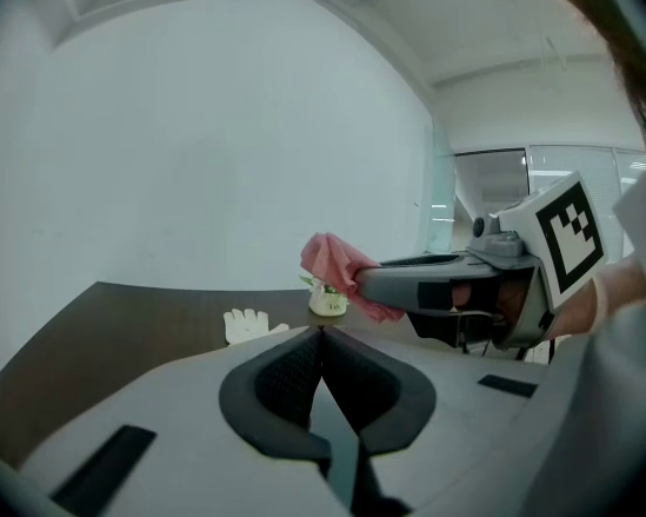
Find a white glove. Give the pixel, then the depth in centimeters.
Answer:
(251,323), 43.9 centimeters

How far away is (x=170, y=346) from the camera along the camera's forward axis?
276 millimetres

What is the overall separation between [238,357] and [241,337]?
0.36 metres

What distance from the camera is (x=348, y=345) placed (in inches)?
3.44

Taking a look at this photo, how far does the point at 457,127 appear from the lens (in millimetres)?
1763

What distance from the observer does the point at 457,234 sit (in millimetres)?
3265

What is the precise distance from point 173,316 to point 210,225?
322 mm

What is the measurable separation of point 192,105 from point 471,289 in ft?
2.80

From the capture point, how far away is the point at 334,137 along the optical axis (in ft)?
2.60

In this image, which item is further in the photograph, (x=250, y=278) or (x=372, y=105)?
(x=372, y=105)

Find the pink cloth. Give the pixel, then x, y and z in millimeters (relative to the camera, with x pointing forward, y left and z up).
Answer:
[337, 260], at (146, -12, -2)

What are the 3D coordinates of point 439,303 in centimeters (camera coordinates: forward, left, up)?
(10.7, -7.8, -3.1)

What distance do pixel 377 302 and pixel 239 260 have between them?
2.022 ft

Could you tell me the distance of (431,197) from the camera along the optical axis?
1553mm

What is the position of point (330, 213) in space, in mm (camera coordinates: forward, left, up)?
(855, -35, 220)

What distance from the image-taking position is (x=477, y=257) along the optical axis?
4.68 inches

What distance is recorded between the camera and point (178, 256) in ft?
1.66

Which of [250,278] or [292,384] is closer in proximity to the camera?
[292,384]

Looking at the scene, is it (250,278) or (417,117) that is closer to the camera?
(250,278)
